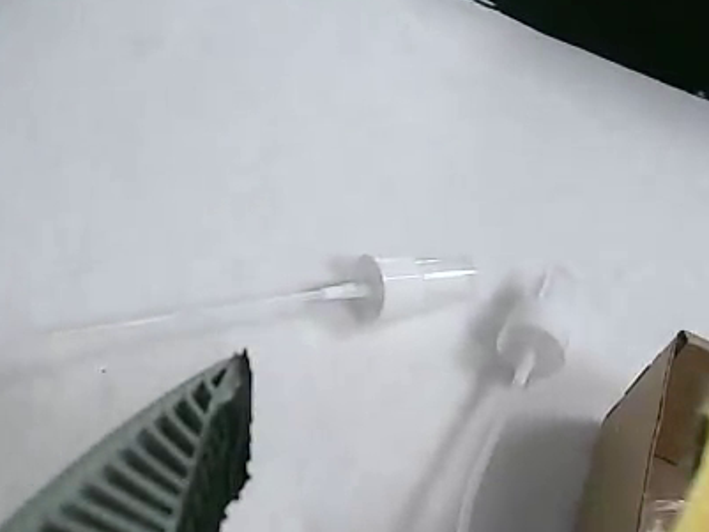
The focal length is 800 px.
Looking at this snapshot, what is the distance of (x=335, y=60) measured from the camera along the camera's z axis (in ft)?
1.219

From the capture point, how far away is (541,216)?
1.107 feet

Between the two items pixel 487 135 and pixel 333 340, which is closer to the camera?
pixel 333 340

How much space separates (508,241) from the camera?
1.058ft

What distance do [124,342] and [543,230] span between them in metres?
0.175

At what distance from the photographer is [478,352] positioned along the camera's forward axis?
284 millimetres

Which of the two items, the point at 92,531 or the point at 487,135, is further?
the point at 487,135

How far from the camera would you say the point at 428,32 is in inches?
16.01

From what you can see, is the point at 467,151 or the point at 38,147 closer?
the point at 38,147

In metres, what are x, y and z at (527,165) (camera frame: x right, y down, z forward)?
(0.077, -0.045, 0.357)

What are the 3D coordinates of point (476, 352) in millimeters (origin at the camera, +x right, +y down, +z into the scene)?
(42, 30, 284)

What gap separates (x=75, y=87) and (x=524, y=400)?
0.695 ft

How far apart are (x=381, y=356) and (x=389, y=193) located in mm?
79

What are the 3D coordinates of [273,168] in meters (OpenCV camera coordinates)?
(-0.032, -0.039, 0.316)

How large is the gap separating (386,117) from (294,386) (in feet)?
0.482

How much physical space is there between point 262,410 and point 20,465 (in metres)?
0.070

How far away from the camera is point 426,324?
0.938 feet

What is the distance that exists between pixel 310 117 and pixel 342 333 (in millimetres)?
111

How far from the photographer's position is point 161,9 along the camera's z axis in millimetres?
364

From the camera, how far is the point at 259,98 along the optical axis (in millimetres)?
342

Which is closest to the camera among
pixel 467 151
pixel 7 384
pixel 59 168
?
pixel 7 384

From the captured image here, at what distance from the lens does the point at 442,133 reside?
35.7 cm

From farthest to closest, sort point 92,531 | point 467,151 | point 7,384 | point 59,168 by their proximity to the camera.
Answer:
1. point 467,151
2. point 59,168
3. point 7,384
4. point 92,531
